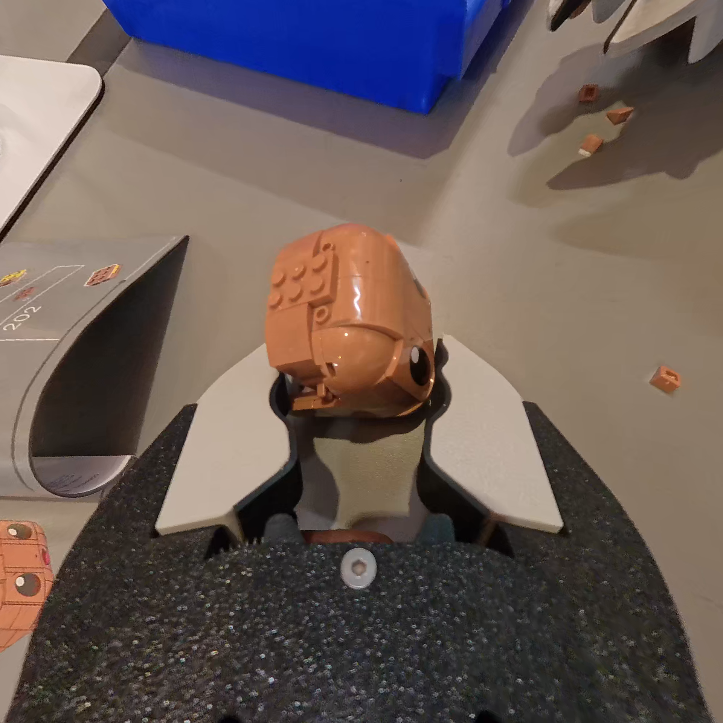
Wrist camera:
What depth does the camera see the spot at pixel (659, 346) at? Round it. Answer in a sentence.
The z-distance from the camera to the spot at pixel (659, 346) is 0.14 m.

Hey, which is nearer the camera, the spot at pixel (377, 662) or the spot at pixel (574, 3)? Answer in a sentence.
In the depth comparison of the spot at pixel (377, 662) and the spot at pixel (574, 3), the closer one is the spot at pixel (377, 662).

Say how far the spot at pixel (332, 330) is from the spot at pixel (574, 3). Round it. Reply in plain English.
Straight-line distance, the spot at pixel (332, 330) to the spot at pixel (574, 3): 0.17 m.

